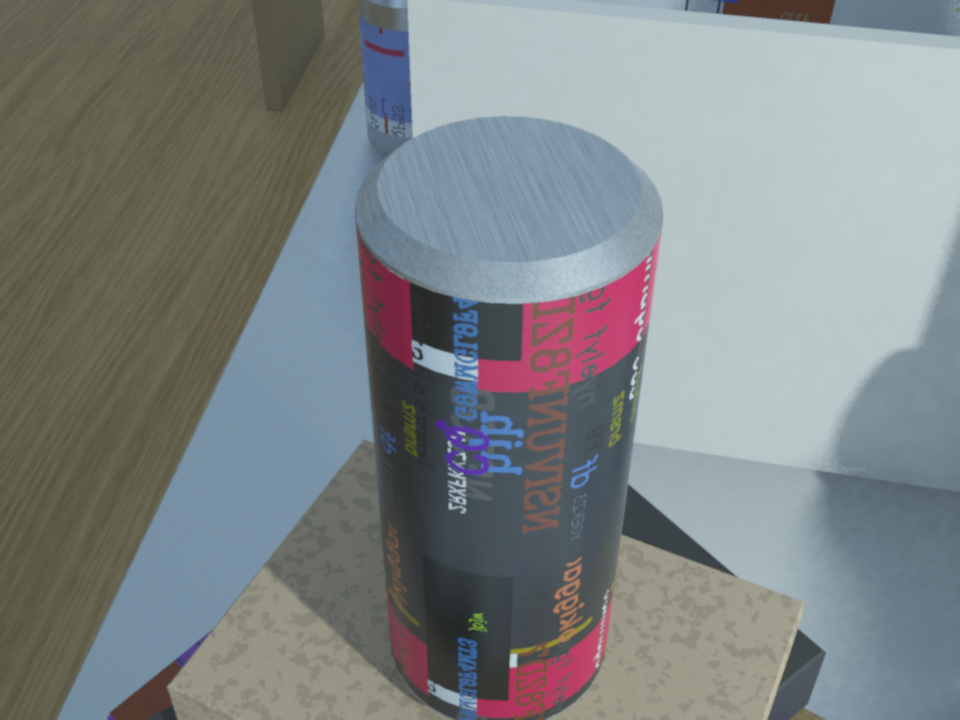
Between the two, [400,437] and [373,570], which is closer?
[400,437]

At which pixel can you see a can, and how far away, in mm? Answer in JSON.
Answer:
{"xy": [504, 402], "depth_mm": 192}

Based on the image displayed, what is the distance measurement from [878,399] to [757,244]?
10.1 cm

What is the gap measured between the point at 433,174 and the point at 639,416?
37.3 centimetres

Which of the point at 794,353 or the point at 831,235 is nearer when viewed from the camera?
the point at 831,235

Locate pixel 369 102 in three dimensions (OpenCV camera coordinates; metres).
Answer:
(-0.073, -0.170, 0.754)

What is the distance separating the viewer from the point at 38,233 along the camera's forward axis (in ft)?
6.981

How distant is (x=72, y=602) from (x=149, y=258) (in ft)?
2.489

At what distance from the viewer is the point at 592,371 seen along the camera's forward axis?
0.193 meters

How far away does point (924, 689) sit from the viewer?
46.3 centimetres

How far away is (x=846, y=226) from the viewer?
462 mm

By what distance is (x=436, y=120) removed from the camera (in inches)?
18.48

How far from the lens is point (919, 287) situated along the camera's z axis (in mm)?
474

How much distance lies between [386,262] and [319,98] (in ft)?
7.926

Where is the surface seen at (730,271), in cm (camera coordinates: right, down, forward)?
(10.7, -3.8, 48.8)

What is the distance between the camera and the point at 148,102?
2.494 m

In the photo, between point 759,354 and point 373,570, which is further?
point 759,354

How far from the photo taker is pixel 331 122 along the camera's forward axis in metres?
2.434
